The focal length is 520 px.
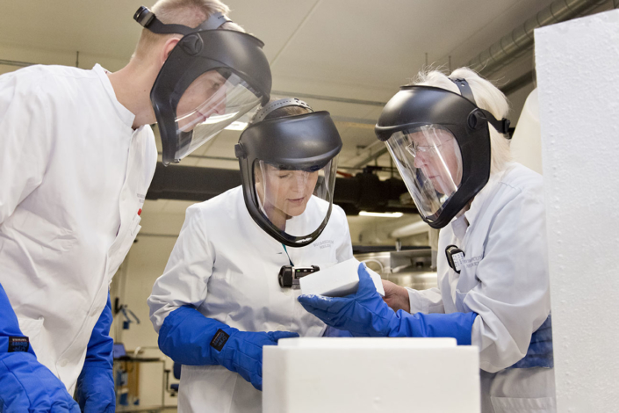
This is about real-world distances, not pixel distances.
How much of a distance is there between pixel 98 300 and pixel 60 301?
119mm

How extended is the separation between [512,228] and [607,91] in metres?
0.55

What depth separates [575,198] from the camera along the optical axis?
74 centimetres

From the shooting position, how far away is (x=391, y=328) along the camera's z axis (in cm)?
125

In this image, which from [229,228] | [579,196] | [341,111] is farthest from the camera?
[341,111]

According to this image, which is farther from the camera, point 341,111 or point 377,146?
point 377,146

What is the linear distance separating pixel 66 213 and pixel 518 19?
3.39 m

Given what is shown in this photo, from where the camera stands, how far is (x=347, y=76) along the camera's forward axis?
441 centimetres

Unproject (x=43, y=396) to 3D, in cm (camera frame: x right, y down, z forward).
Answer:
(-49, 35, 95)

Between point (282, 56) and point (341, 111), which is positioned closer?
point (282, 56)

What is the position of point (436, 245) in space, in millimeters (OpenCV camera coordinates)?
(496, 152, 2021)

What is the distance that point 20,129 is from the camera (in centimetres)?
116

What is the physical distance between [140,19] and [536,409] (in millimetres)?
1359

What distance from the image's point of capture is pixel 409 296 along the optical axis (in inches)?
69.1

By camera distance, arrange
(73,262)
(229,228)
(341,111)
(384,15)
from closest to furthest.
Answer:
1. (73,262)
2. (229,228)
3. (384,15)
4. (341,111)

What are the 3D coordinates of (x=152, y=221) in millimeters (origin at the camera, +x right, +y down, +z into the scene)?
(-3233, 316, 10672)

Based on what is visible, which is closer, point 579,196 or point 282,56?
point 579,196

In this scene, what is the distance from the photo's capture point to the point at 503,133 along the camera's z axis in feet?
4.76

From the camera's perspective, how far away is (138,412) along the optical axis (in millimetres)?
7453

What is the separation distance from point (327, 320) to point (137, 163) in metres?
0.74

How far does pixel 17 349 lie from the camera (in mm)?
1017

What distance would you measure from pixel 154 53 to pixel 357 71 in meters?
3.21

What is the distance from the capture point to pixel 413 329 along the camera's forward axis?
1.25m
